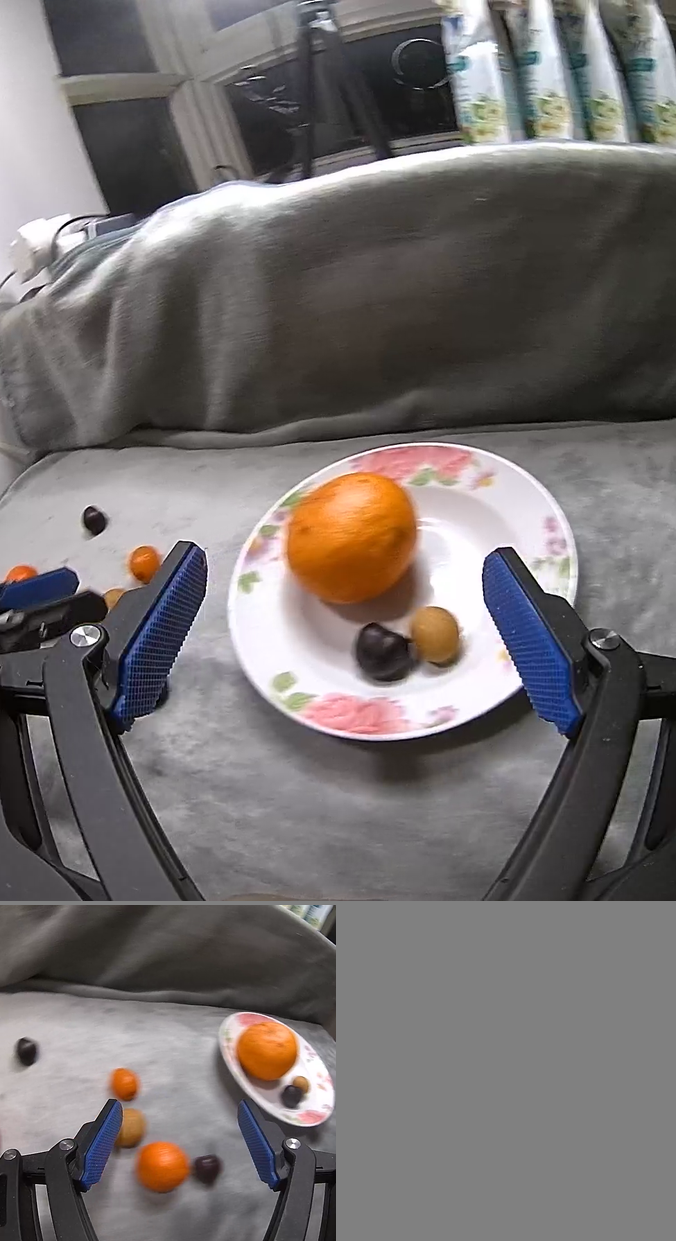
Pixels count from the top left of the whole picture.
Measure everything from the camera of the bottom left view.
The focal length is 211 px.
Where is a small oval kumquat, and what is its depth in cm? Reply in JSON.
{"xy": [124, 1083], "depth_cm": 16.6}
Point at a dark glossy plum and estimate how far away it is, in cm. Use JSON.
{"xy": [206, 1168], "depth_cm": 13.8}
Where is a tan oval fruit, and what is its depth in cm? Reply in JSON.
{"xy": [131, 1127], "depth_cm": 13.9}
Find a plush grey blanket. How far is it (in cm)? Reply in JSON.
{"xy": [185, 1032], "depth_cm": 25.9}
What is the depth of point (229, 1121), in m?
0.190
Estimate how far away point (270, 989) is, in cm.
34.5
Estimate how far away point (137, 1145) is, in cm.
14.9
